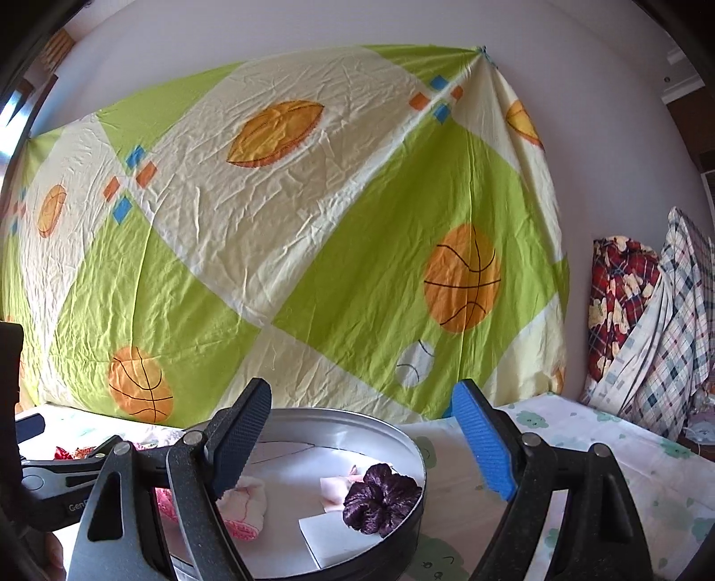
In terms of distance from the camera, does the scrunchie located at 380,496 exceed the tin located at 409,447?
nope
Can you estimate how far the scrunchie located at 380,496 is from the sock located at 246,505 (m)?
0.128 m
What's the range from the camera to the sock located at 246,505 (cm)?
18.6 cm
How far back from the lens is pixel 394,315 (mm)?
397 mm
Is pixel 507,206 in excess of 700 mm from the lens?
nope
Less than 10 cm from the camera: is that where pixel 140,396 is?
nope
